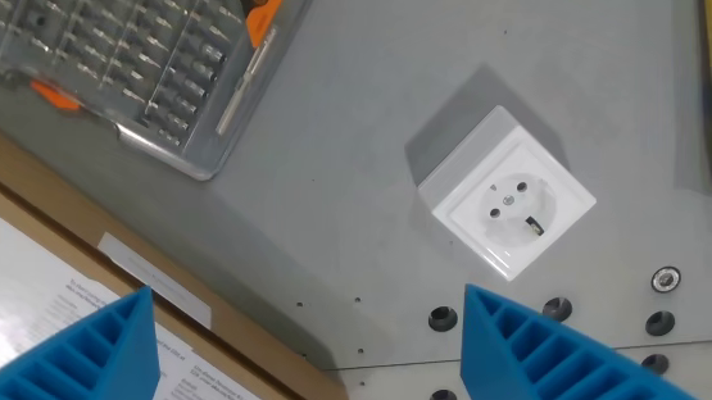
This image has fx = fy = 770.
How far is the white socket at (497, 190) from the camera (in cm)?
42.5
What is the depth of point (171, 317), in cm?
41.7
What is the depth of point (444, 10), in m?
0.41
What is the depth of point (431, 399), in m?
0.51
